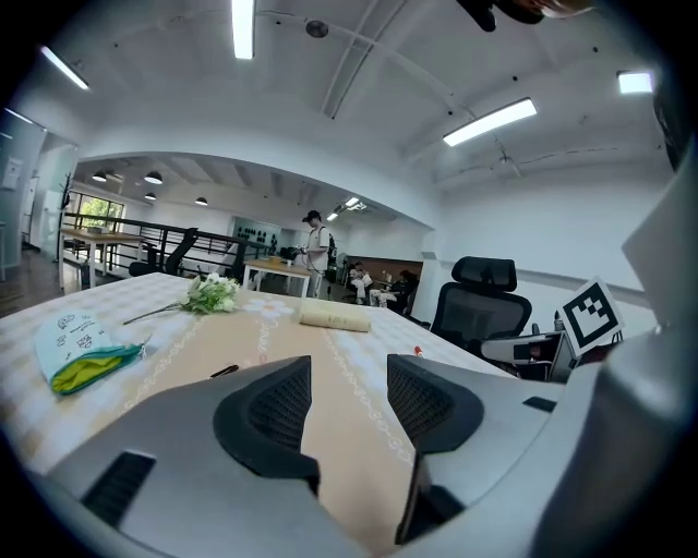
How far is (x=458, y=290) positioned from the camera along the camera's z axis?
0.899m

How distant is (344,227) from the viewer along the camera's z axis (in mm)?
5682

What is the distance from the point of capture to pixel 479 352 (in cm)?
68.0

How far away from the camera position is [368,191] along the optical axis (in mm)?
2764

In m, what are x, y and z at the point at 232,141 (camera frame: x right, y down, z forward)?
(-1.804, -2.149, 1.810)

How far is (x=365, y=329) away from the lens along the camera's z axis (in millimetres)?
518

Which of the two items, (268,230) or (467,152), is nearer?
(467,152)

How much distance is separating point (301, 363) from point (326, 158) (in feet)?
10.250

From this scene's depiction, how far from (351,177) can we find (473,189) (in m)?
2.673

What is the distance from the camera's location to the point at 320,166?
239.7cm

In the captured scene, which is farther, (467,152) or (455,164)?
(455,164)

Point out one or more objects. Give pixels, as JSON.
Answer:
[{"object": "person", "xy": [317, 242]}]

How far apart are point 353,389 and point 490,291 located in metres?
0.923

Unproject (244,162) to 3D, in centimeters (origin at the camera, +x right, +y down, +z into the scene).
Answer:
(-161.8, -180.9, 202.1)

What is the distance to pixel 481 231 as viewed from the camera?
8.659 ft

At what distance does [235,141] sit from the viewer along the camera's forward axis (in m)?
1.823

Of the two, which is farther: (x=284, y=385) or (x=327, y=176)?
(x=327, y=176)

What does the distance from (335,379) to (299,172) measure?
9.401 feet
